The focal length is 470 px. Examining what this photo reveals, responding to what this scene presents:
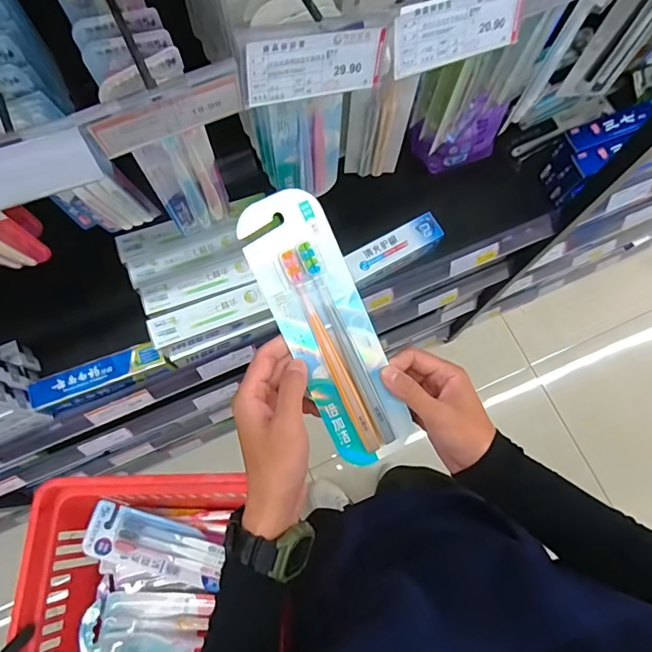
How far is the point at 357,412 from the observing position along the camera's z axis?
1.295 ft

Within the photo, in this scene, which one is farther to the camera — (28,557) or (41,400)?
(41,400)

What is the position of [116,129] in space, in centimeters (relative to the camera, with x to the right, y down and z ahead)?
(-12.9, -12.1, 28.7)

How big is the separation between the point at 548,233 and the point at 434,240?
0.247m

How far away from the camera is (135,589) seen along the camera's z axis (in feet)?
1.881

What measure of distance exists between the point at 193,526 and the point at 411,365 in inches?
14.78

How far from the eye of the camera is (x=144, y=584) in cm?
57.9

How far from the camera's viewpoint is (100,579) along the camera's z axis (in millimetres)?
588

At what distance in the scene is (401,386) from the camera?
39.3 cm

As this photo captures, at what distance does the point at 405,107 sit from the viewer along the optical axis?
0.466 meters

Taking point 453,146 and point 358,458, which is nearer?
point 358,458

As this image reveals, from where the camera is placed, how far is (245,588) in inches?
13.73

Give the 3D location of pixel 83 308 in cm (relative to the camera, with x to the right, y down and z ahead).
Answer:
(-48.8, -3.6, 94.2)

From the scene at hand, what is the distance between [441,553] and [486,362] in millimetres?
1312

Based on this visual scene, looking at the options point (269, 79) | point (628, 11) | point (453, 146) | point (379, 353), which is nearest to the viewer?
point (269, 79)

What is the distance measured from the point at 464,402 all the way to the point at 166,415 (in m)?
0.849

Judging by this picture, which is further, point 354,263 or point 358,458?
point 354,263

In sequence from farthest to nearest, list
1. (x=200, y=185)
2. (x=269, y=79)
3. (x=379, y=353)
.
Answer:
(x=200, y=185) → (x=379, y=353) → (x=269, y=79)

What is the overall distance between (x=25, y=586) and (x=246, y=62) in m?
0.558

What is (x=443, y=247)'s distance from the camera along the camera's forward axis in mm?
933

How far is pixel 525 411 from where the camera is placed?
1.509 metres

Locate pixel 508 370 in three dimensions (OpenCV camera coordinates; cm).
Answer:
(61.7, 15.1, 158.2)

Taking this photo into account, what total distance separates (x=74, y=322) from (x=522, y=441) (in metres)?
1.337
